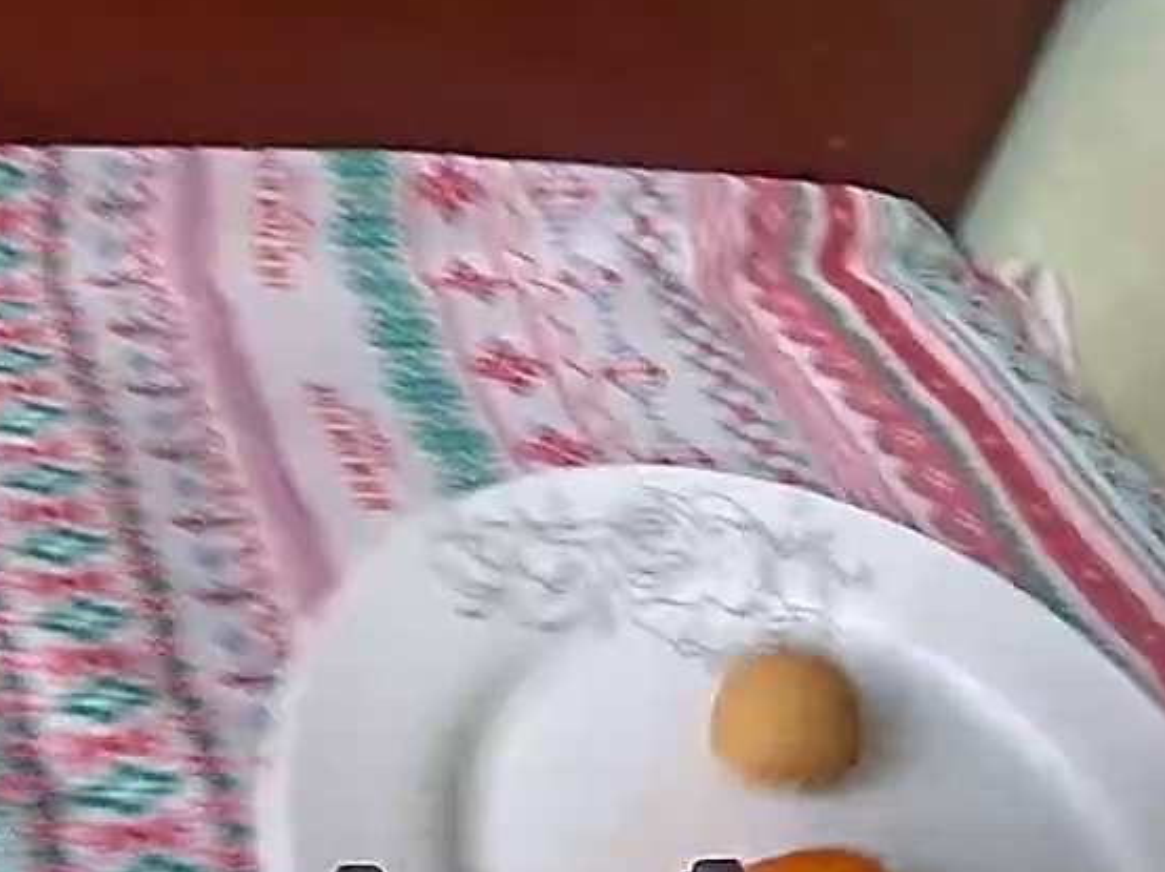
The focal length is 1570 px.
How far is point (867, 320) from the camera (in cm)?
45.6
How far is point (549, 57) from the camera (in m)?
0.404
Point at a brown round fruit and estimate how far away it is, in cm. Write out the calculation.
Pixel: (781, 721)
Endpoints: (711, 711), (861, 724)
Size in pixels = √((861 − 711)² + (724 − 711)²) = 151 px
True size ≈ 3.0 cm
Depth = focal length × true size / size in pixels = 1570 × 3.0 / 151 = 31.2 cm
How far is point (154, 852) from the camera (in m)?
0.251
